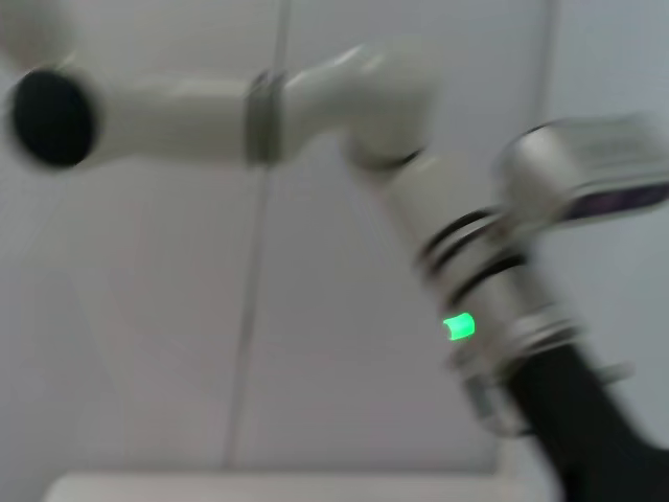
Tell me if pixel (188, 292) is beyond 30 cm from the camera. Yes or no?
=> Yes.
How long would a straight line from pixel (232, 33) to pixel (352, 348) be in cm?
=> 40 cm.
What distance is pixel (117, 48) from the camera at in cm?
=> 72 cm.
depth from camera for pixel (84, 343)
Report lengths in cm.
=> 73 cm.
